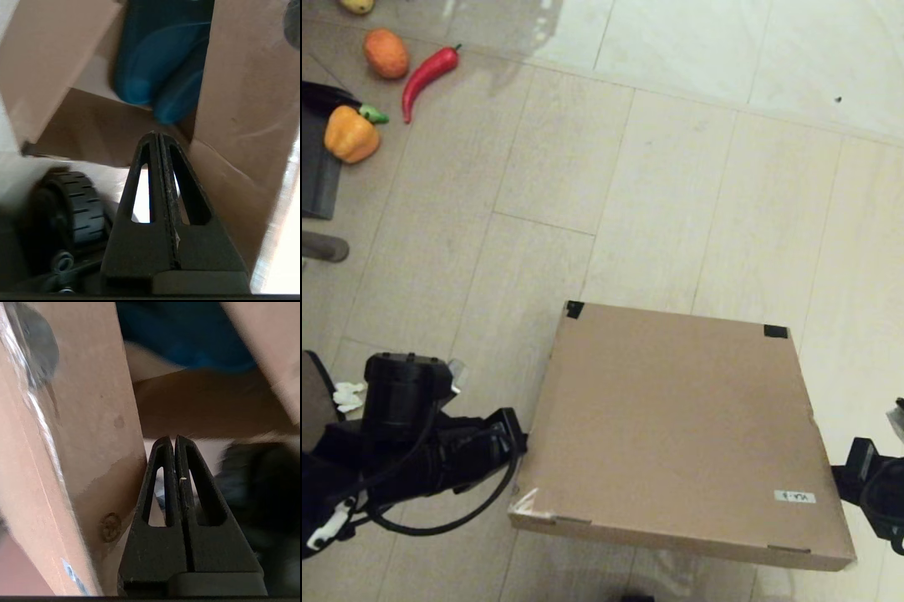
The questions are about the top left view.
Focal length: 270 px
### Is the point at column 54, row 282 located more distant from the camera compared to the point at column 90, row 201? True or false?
False.

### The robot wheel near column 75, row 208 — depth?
0.351 m.

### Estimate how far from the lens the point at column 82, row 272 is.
0.331 m.

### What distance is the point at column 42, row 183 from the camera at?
0.402 m.

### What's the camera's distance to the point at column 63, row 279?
0.313 m.

